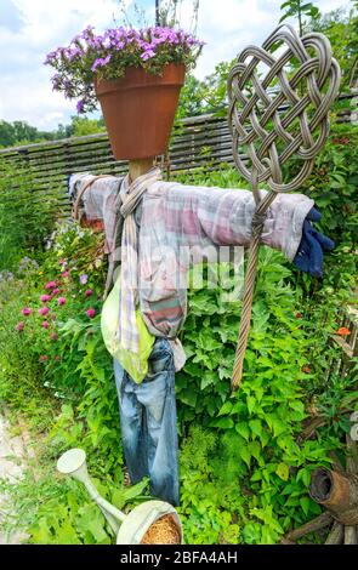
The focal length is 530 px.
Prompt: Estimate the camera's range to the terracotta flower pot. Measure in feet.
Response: 3.8 feet

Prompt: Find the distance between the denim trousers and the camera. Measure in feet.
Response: 4.5 feet

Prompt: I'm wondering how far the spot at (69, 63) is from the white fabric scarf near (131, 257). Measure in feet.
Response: 1.5 feet

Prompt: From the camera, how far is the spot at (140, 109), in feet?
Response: 3.8 feet

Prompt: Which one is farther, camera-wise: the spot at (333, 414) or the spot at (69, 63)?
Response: The spot at (333, 414)

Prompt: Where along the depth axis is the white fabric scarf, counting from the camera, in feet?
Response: 4.1 feet

